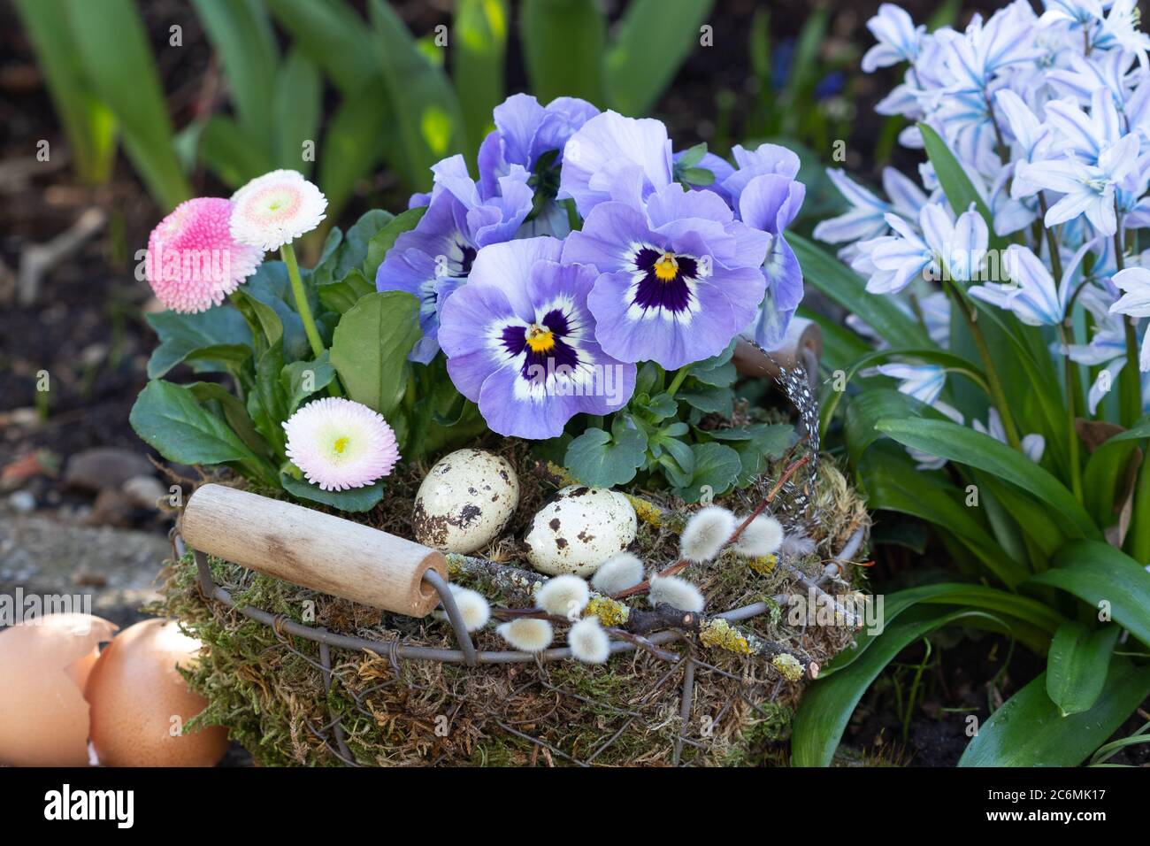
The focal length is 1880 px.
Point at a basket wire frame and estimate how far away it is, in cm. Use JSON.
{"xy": [540, 658], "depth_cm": 49.6}
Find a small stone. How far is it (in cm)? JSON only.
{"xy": [104, 467], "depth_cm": 79.9}
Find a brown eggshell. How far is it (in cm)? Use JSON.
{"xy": [149, 701], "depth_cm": 56.4}
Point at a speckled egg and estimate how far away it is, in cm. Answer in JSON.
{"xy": [579, 531], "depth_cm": 51.0}
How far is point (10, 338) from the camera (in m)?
0.932
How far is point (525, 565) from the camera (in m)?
0.528
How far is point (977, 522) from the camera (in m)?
0.615
